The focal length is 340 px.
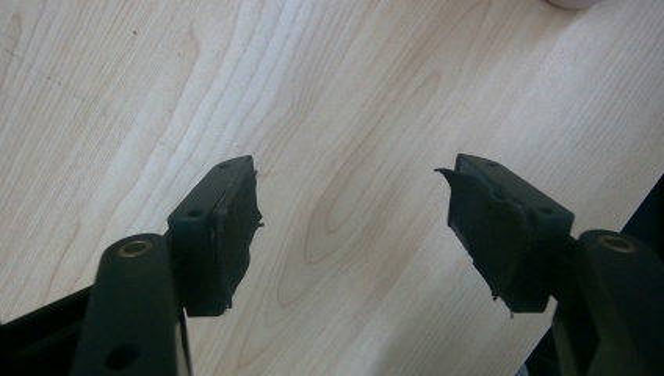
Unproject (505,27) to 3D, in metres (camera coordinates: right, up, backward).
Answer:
(0.090, 0.084, -0.176)

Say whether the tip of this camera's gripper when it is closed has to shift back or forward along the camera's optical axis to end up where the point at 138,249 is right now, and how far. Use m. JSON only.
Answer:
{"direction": "back", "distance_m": 0.034}

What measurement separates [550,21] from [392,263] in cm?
15.2

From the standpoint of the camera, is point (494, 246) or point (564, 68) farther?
point (564, 68)

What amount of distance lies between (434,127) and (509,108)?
40mm

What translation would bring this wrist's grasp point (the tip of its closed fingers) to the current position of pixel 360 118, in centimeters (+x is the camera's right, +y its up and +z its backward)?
(1.1, 3.3, -7.7)

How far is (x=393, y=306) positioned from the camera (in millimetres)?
190

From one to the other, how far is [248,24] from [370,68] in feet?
0.234

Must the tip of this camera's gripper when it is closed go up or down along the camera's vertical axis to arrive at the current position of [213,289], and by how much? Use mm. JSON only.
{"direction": "down", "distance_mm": 28}

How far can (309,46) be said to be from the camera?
184 millimetres

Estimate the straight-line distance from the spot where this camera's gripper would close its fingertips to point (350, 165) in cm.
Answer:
7.9

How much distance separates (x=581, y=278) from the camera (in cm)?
6.4

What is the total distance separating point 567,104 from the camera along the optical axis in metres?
0.176

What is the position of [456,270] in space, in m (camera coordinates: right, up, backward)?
(0.068, -0.045, -0.187)

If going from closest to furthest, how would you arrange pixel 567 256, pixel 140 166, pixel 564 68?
pixel 567 256 < pixel 564 68 < pixel 140 166

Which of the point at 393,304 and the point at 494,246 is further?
the point at 393,304

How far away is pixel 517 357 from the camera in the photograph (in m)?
0.188

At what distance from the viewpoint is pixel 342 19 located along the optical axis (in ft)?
0.597

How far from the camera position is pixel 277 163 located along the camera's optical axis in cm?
19.0

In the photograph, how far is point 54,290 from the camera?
0.207m

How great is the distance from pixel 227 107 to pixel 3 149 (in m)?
0.141

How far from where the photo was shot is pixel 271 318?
196 millimetres

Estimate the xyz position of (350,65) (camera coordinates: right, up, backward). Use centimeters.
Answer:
(1.0, 6.6, -18.3)

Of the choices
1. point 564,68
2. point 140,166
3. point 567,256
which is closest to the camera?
point 567,256

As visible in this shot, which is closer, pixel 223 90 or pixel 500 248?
pixel 500 248

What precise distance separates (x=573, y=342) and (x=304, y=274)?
0.144 m
